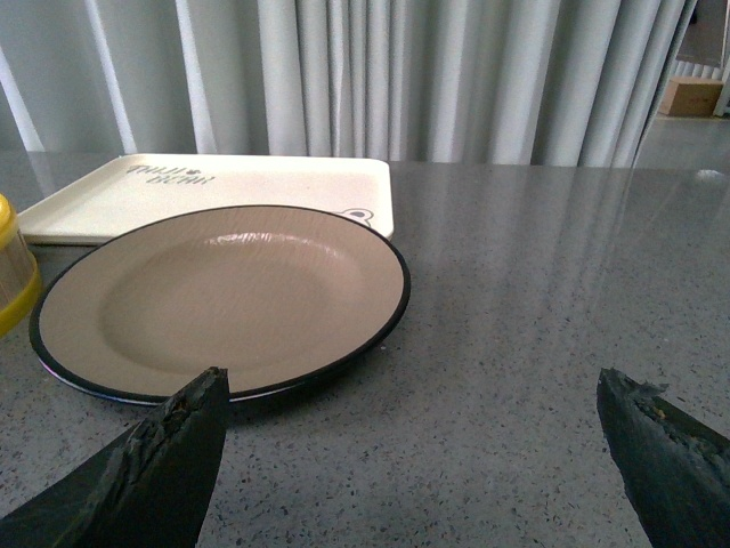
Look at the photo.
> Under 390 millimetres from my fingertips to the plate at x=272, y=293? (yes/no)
yes
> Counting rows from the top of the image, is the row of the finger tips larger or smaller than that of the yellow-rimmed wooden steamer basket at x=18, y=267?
larger
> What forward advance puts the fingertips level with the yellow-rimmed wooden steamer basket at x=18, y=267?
around 213 millimetres
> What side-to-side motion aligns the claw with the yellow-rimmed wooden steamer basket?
left: 262 millimetres
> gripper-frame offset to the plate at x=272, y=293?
left: 74 millimetres; down: 99 millimetres; forward: 195 millimetres
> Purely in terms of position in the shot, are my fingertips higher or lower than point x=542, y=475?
higher
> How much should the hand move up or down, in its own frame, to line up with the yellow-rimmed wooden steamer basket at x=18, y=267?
down: 88 millimetres
